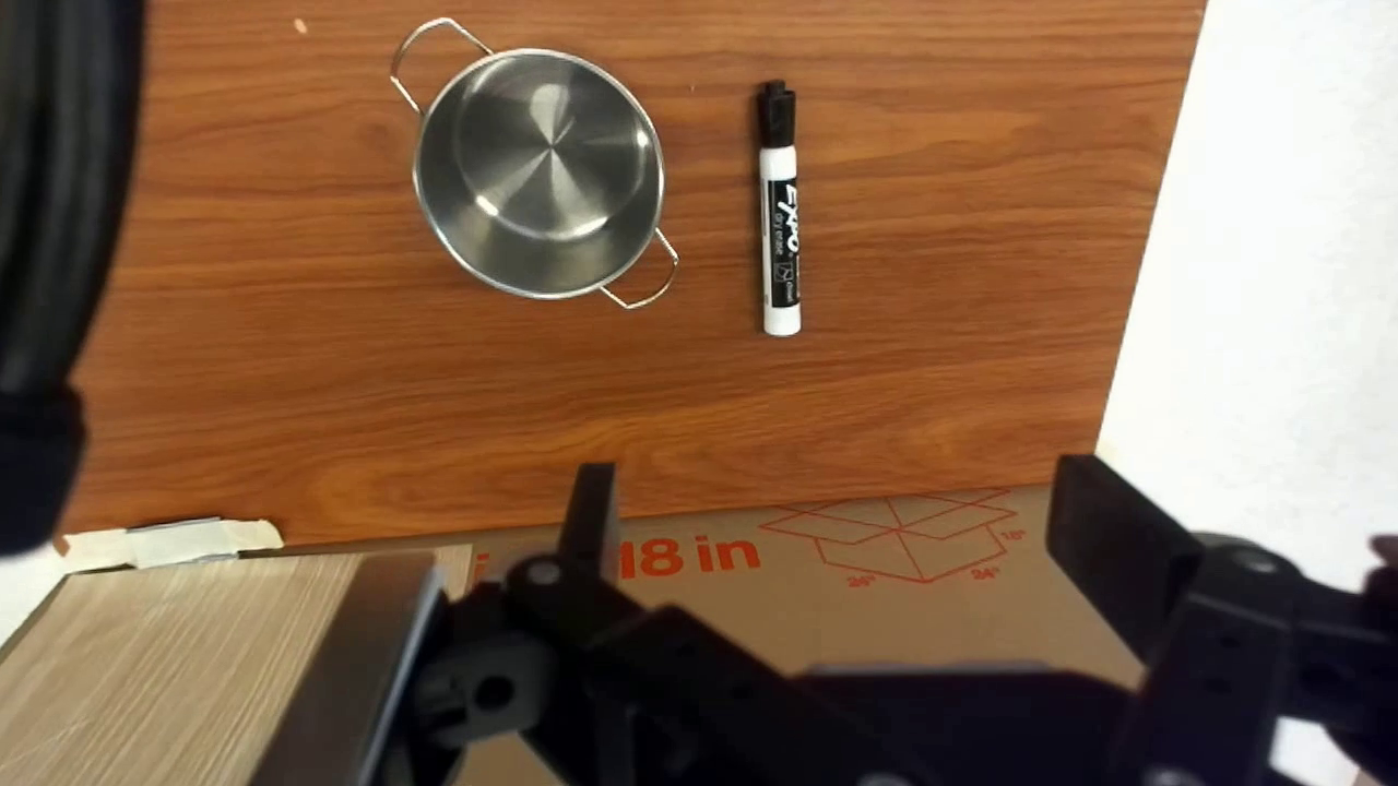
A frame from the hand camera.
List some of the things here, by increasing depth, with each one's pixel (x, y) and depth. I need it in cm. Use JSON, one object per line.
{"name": "black and white marker", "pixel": [775, 104], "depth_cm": 36.2}
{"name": "silver metal pot", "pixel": [541, 174], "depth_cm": 37.7}
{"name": "light wooden board", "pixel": [176, 676], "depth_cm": 38.0}
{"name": "brown cardboard box", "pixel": [957, 578], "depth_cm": 42.8}

